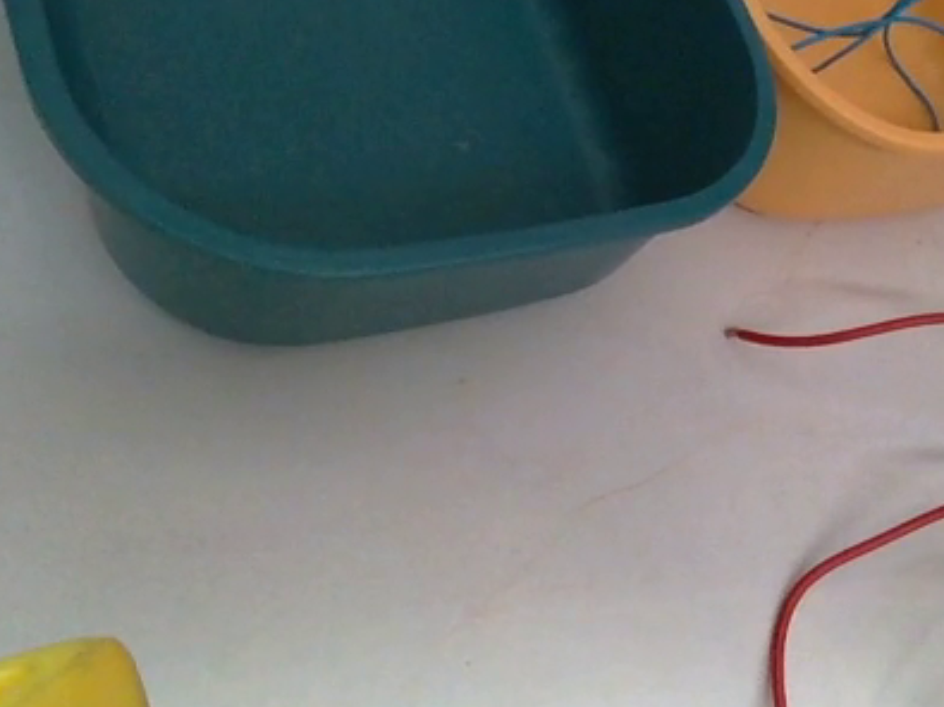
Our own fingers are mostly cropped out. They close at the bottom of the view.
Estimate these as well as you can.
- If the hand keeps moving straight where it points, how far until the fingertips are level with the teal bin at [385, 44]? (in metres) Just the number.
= 0.208
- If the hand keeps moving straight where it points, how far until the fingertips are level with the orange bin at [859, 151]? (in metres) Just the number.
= 0.184
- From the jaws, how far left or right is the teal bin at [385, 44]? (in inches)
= left: 2.5
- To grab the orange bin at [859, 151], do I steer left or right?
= right
